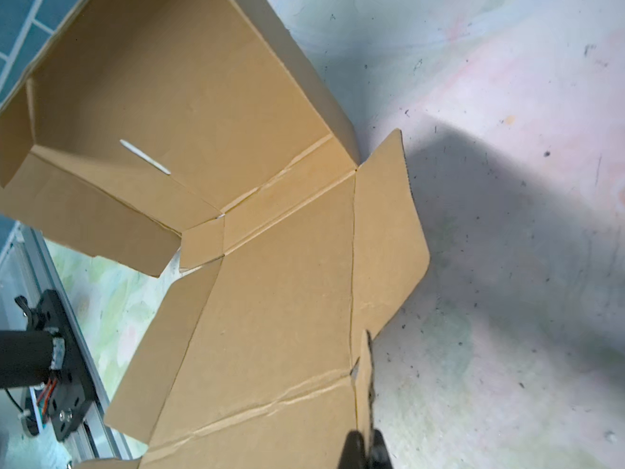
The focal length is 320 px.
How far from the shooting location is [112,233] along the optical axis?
32.6 cm

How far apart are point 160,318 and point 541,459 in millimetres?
291

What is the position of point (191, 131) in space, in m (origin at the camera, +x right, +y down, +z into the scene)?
(-0.086, -0.070, 0.260)

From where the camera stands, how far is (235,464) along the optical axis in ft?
0.533

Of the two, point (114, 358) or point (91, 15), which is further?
point (114, 358)

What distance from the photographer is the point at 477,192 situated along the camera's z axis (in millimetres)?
196

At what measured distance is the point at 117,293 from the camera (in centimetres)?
41.9

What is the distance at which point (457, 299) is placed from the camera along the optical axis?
18.6 centimetres

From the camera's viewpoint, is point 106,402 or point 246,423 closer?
point 246,423

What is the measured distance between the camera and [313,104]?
0.203 metres

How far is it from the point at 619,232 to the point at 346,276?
0.148 meters

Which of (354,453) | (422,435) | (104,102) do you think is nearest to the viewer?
(354,453)

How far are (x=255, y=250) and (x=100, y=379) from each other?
281mm

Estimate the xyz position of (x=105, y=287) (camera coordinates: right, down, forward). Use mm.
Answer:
(-253, 65, 438)

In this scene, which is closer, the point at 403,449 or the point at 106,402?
the point at 403,449

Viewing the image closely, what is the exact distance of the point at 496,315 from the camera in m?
0.171

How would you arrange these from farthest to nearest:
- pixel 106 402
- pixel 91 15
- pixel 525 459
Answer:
pixel 106 402 → pixel 91 15 → pixel 525 459

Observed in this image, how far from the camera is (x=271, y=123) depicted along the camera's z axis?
253 millimetres

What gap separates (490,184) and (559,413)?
0.128 m

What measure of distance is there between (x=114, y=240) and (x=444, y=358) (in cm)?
30.7

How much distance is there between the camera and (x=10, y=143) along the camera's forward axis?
260 mm

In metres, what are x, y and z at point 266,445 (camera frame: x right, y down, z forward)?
(-0.023, 0.099, 0.157)

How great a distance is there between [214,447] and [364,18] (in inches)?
12.77
